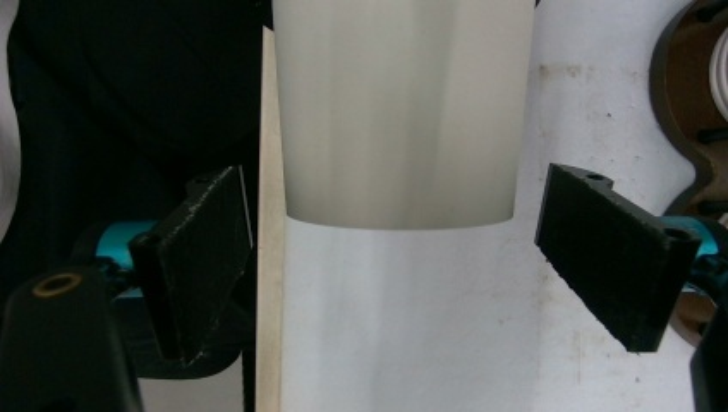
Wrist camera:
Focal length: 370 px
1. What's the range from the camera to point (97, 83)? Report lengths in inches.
12.4 in
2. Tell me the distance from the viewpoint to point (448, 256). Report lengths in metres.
0.206 m
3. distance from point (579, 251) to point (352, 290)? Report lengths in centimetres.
13.7 cm
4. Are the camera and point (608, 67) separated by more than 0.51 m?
No
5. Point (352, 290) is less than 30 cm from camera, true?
Yes
